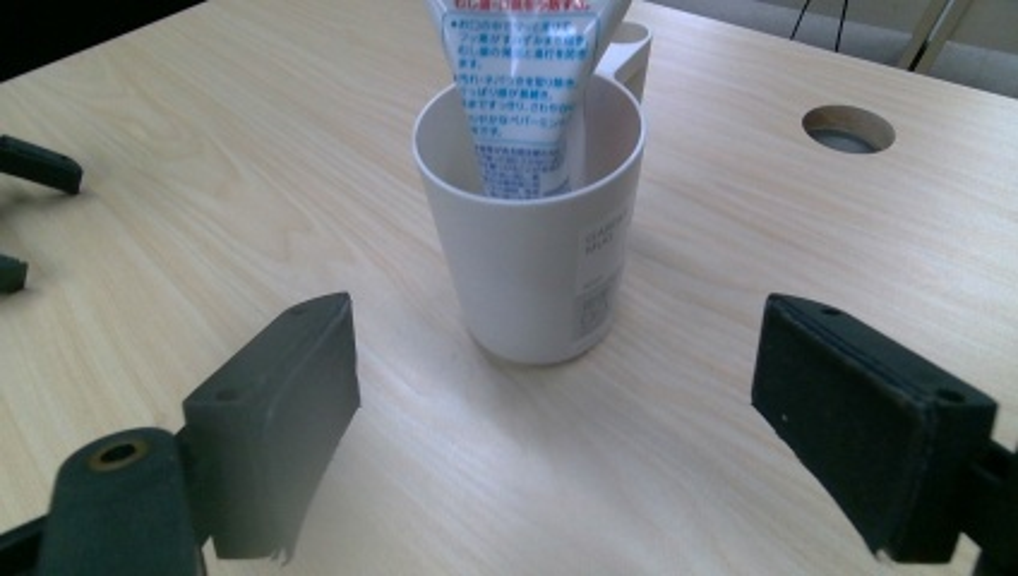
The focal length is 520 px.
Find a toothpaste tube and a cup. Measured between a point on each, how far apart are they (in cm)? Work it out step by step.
Toothpaste tube: pixel (524, 46), depth ≈ 13.5 cm
Cup: pixel (536, 250), depth ≈ 16.1 cm
Offset in the image plane ≈ 5.1 cm
Depth offset = 16.1 − 13.5 = 2.6 cm
Straight-line distance = √(offset in the image plane² + depth offset²) = √(5.1² + 2.6²) = 5.7 cm
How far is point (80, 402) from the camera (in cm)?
23.0
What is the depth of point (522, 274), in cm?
17.1
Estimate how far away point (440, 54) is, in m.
0.406
